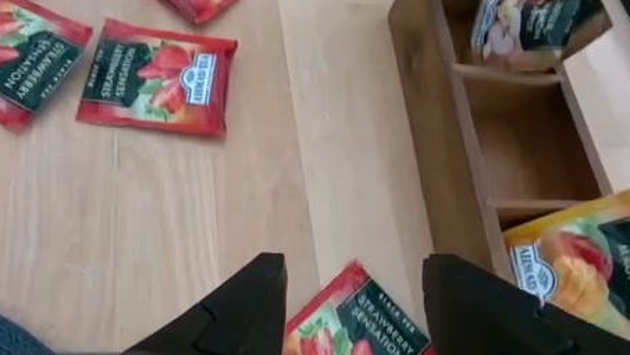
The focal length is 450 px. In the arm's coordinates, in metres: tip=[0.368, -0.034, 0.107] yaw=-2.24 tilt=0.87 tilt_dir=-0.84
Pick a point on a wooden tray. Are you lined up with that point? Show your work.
Wooden tray: pixel (473, 142)
Going straight down, the gripper lands at: (285, 337)
Error right in the image ≈ 0.081 m
Error up in the image ≈ 0.086 m
Image right, in the arm's axes = (cos(yaw), sin(yaw)) = (cos(-2.24), sin(-2.24)) = (-0.620, -0.784)
Image up, in the arm's axes = (-sin(yaw), cos(yaw)) = (0.784, -0.620)
Move = error right × image right + error up × image up = 0.081 × (-0.620, -0.784) + 0.086 × (0.784, -0.620) = (0.017, -0.117) m
New position = tip + move = (0.368, -0.034) + (0.017, -0.117) = (0.385, -0.151) m
Distance to move = √(0.017² + (-0.117)²) = 0.118 m
Lined up (within 0.02 m)? 0.118 ≥ 0.02, so no
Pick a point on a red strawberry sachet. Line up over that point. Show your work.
Red strawberry sachet: pixel (353, 352)
Going straight down, the gripper lands at: (285, 337)
Error right in the image ≈ 0.030 m
Error up in the image ≈ -0.006 m
Image right, in the arm's axes = (cos(yaw), sin(yaw)) = (cos(-2.24), sin(-2.24)) = (-0.620, -0.784)
Image up, in the arm's axes = (-sin(yaw), cos(yaw)) = (0.784, -0.620)
Move = error right × image right + error up × image up = 0.030 × (-0.620, -0.784) + (-0.006) × (0.784, -0.620) = (-0.023, -0.020) m
New position = tip + move = (0.368, -0.034) + (-0.023, -0.020) = (0.345, -0.054) m
Distance to move = √((-0.023)² + (-0.020)²) = 0.030 m
Lined up before moving (within 0.02 m)? 0.030 ≥ 0.02, so no
